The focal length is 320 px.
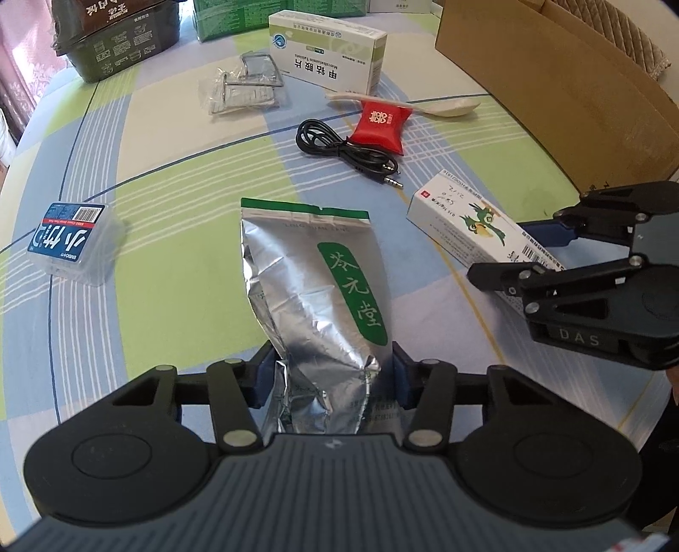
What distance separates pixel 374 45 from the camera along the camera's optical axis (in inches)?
8.60

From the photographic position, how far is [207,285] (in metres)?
0.189

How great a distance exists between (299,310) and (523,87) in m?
0.330

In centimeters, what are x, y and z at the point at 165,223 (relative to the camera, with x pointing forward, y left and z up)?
(20.9, 12.4, 3.5)

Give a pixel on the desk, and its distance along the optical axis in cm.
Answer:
[178, 271], 19.2 cm

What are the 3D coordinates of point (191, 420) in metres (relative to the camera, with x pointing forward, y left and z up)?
(0.148, 0.078, -0.082)

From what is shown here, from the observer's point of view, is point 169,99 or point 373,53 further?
point 169,99

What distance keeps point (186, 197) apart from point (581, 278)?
25.8cm

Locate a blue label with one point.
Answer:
[70,244]

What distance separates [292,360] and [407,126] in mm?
237

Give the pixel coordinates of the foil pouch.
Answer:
(314, 297)

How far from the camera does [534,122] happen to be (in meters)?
0.263

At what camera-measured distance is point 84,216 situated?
0.573ft

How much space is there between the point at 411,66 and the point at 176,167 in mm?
292

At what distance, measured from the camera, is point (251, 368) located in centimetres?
10.2

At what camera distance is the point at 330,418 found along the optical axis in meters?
0.112

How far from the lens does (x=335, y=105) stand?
0.273 meters

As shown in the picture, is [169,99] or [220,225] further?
[169,99]

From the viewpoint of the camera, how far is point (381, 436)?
0.203 ft

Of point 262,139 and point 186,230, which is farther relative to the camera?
point 262,139
